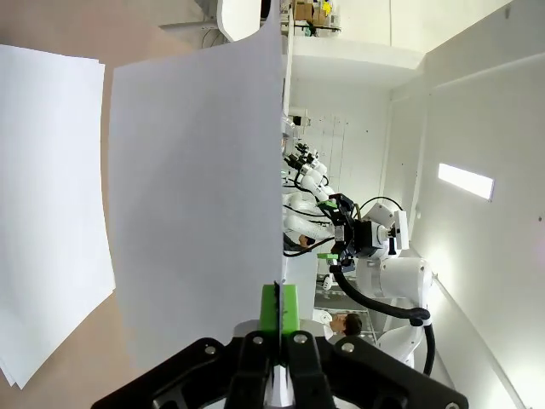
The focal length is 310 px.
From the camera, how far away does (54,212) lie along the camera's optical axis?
0.26 m

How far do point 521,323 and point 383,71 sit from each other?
136.57 inches

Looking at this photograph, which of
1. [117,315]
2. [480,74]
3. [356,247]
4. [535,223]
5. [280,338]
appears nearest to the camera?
[280,338]

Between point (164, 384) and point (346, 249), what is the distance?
535 mm

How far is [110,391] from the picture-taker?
1.153 ft

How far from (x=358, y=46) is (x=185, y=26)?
3153mm

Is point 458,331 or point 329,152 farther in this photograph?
point 329,152

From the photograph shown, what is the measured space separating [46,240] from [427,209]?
3.67 meters

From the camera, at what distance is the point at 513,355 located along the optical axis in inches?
57.63

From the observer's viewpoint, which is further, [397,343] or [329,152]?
[329,152]

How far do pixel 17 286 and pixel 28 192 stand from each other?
8.8 centimetres

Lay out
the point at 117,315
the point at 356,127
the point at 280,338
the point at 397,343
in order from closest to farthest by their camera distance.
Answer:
the point at 280,338 → the point at 117,315 → the point at 397,343 → the point at 356,127

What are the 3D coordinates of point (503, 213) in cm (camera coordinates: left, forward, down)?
(-175.2, 185.0, 4.2)

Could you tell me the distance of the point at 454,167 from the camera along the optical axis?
8.719ft

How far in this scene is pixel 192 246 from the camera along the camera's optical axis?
0.19 meters

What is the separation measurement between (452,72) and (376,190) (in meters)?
2.62

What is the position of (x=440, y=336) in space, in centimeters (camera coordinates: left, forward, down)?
(-170.7, 257.9, 129.8)

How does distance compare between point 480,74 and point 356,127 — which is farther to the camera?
point 356,127

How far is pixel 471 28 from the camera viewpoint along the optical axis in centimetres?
206.9

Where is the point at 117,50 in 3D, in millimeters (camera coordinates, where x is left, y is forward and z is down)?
(192, 318, -197)

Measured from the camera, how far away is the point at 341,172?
489.8 cm

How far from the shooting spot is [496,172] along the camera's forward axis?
1.96 metres

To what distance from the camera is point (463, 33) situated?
2.23 meters
